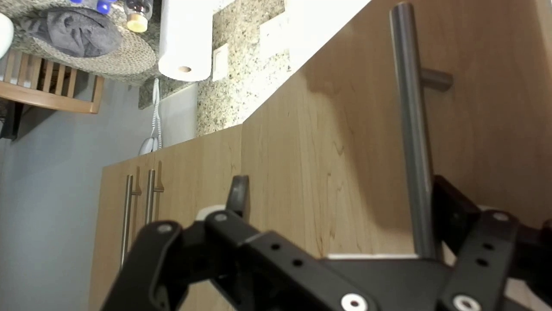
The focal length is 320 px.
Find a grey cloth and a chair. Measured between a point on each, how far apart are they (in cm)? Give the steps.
Grey cloth: pixel (78, 32), depth ≈ 94.6 cm
Chair: pixel (47, 98), depth ≈ 143.0 cm
Offset in the image plane ≈ 45.9 cm
Depth offset = 143.0 − 94.6 = 48.4 cm
Total distance = √(offset in the image plane² + depth offset²) = √(45.9² + 48.4²) = 66.7 cm
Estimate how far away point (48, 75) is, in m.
1.428
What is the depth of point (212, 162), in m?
0.548
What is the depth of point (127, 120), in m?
1.530
